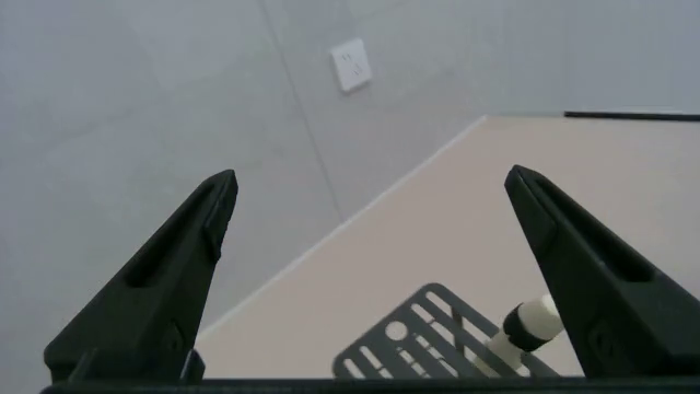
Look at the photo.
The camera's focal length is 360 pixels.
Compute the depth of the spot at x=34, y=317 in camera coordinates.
Around 48.1 centimeters.
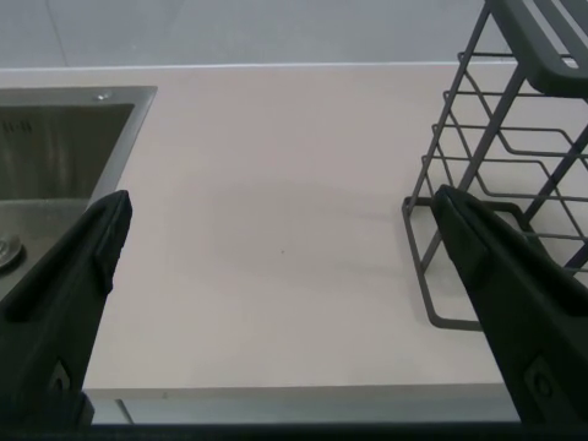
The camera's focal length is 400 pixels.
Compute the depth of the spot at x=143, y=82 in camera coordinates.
Around 63.1 centimeters.
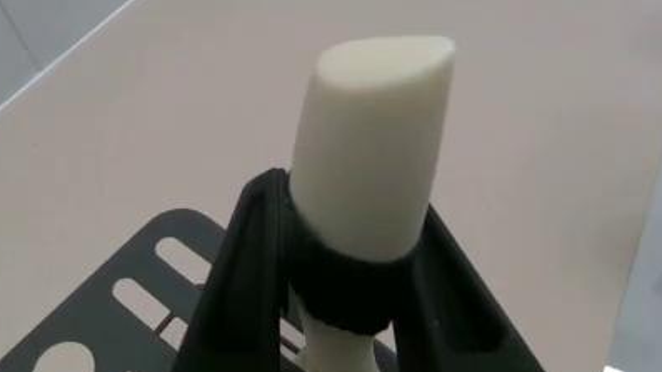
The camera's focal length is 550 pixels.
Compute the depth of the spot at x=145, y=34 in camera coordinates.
Around 60.9 centimeters.
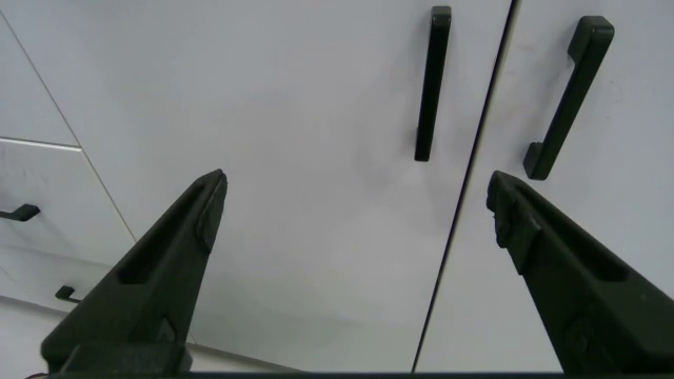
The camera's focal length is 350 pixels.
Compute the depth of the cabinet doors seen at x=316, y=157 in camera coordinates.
Around 30.1 centimeters.
